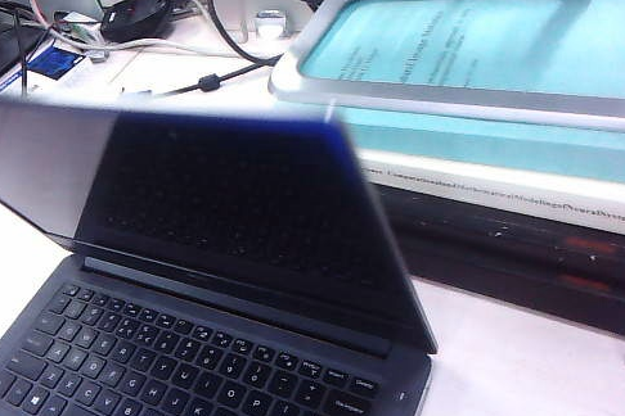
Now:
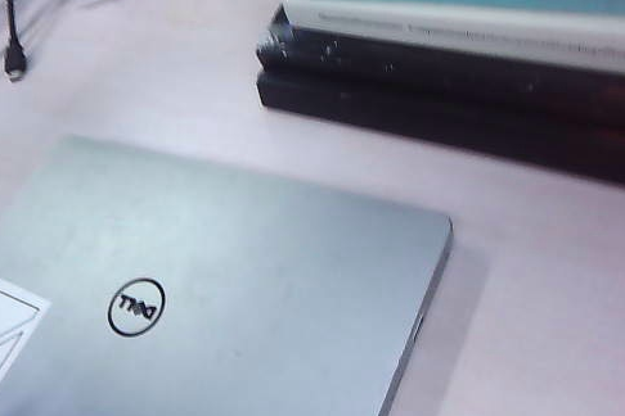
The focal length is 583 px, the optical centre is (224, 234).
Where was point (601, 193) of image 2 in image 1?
[570, 332]
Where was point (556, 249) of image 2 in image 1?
[530, 386]
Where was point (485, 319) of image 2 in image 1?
out of view
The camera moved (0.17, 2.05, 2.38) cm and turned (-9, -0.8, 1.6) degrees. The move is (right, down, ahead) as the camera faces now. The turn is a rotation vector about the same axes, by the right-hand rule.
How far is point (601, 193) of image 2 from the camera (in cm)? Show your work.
In image 1: (570, 332)
Lens distortion: small
With the camera's turn undone = (570, 332) rotated by (9, 0.8, -1.6) degrees = (578, 230)
Shift in y = 230 - 193 = 37 px
Pixels from centre = 230 - 234 = -4 px
Depth = (focal length * move down - pixels from centre * move ahead) / shift = (583 * 2.05 - (-4) * 2.38) / 37 = (1195.15 - (-9.52)) / 37 = 1204.67 / 37 = 32.6 cm
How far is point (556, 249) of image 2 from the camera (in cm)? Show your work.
In image 1: (530, 386)
Lens distortion: small
With the camera's turn undone = (530, 386) rotated by (9, 0.8, -1.6) degrees = (535, 284)
Shift in y = 284 - 249 = 35 px
Pixels from centre = 284 - 234 = 50 px
Depth = (focal length * move down - pixels from centre * move ahead) / shift = (583 * 2.05 - 50 * 2.38) / 35 = (1195.15 - 119) / 35 = 1076.15 / 35 = 30.7 cm
